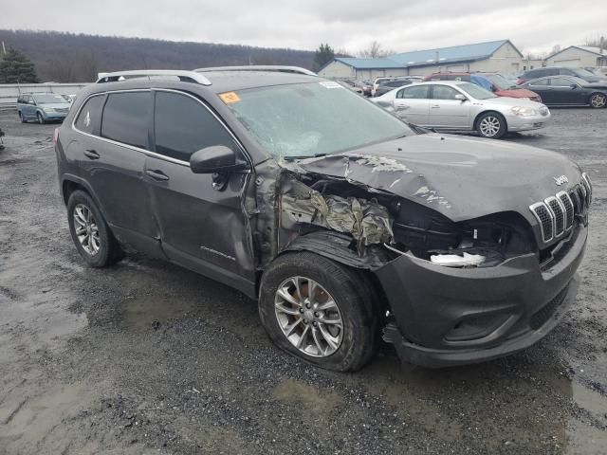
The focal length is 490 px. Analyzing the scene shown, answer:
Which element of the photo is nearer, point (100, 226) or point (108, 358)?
point (108, 358)

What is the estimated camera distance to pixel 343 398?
2.82 m

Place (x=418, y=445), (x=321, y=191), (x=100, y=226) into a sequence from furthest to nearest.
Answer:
1. (x=100, y=226)
2. (x=321, y=191)
3. (x=418, y=445)

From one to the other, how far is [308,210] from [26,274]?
352cm

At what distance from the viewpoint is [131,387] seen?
3.03 meters

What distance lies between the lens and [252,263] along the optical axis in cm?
332

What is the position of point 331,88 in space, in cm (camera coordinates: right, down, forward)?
(25, -122, 428)

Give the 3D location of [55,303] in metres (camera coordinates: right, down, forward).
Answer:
(-2.18, 0.67, 4.28)

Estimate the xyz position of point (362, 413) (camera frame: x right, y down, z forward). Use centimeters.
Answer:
(33, 103, 270)

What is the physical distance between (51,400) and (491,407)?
8.48 ft

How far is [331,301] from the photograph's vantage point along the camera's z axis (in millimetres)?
2891

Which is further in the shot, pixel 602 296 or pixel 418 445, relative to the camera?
pixel 602 296

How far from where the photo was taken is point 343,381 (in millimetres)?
2961

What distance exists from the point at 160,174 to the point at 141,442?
76.0 inches

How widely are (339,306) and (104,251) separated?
2.94 m

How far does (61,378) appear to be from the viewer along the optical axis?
3.17 m

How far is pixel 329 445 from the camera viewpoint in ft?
8.14

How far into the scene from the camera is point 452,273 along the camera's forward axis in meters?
2.45

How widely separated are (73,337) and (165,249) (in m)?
0.94

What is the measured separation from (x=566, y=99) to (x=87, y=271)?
1993cm

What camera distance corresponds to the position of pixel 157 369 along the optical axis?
321 centimetres

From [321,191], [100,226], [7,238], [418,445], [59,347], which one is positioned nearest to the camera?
[418,445]

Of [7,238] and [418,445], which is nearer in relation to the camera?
[418,445]
